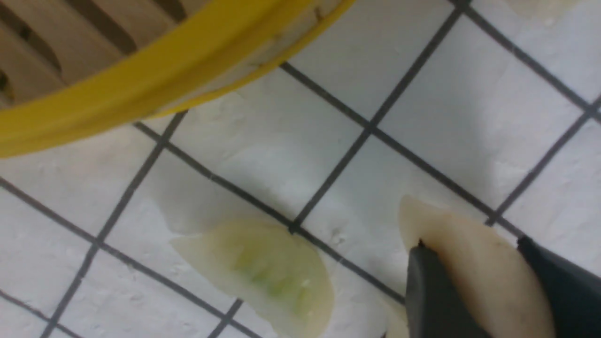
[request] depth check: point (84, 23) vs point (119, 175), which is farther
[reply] point (119, 175)
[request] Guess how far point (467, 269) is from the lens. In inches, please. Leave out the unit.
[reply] 3.7
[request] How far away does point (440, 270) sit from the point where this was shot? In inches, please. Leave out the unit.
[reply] 3.8
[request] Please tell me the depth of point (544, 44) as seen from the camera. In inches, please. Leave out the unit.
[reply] 4.6
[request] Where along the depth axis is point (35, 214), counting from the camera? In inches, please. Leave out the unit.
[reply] 5.3
